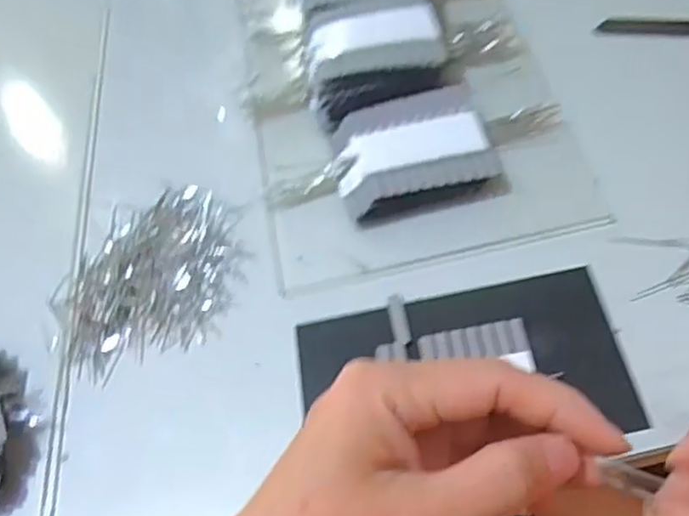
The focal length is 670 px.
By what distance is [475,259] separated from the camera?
393mm

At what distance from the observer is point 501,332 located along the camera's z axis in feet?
1.169

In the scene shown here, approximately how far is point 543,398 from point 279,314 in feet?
0.733

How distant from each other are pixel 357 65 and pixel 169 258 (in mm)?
170

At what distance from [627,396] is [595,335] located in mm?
40

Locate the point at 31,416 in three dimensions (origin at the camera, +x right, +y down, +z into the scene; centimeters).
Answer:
(-15.9, 8.5, 37.0)

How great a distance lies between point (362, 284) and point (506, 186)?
0.367ft

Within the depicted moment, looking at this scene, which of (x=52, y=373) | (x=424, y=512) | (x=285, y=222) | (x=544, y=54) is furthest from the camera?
(x=544, y=54)

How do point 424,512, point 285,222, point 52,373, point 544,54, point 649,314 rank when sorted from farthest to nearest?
point 544,54 > point 285,222 > point 52,373 > point 649,314 > point 424,512

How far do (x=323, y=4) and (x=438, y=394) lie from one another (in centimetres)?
38.6

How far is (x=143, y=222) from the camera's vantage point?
0.455m

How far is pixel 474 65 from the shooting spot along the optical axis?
48.3 centimetres

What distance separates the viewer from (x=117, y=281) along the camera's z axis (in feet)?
1.391

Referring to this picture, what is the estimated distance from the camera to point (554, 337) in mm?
349

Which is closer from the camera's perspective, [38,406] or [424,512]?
[424,512]

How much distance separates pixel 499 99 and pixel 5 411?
1.126 ft

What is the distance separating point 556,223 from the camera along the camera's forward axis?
39.9cm

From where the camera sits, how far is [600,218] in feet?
1.302

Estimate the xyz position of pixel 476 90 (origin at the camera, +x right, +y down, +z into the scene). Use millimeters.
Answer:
(91, -110, 462)

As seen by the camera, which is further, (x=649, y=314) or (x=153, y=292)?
(x=153, y=292)

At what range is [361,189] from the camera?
1.392 ft

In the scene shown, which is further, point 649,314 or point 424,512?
point 649,314

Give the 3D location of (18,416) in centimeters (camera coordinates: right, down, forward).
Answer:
(-16.5, 8.4, 36.8)
